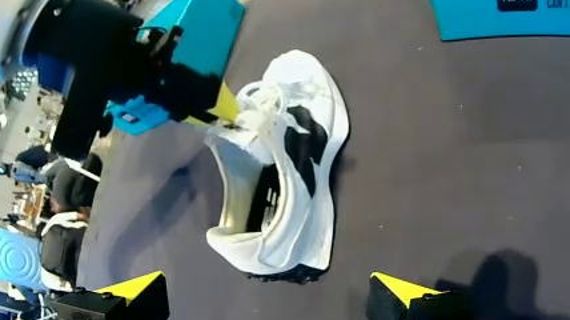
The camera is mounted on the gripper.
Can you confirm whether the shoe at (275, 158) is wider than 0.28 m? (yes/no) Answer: no
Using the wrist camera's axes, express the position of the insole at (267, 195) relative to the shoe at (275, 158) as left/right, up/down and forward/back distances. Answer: left by 0.008 m, down by 0.039 m and forward by 0.039 m
